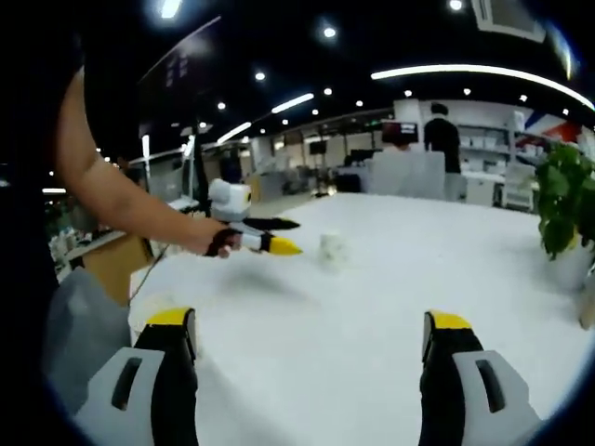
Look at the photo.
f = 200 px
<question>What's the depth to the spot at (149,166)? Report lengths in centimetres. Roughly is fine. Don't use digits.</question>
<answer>four hundred fifty-two centimetres</answer>
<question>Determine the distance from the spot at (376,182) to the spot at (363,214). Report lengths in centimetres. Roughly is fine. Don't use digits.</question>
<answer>forty-five centimetres</answer>
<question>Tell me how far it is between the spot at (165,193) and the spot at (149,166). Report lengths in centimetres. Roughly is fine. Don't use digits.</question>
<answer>one hundred eight centimetres</answer>
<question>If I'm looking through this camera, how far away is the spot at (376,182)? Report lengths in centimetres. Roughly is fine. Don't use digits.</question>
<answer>one hundred twelve centimetres</answer>
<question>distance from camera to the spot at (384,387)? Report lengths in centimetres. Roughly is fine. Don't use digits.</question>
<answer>fifteen centimetres</answer>
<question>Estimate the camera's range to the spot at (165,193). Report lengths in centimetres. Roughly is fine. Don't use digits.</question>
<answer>five hundred ten centimetres</answer>
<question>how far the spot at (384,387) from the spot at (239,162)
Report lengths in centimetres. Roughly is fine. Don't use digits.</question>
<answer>six hundred twenty-seven centimetres</answer>
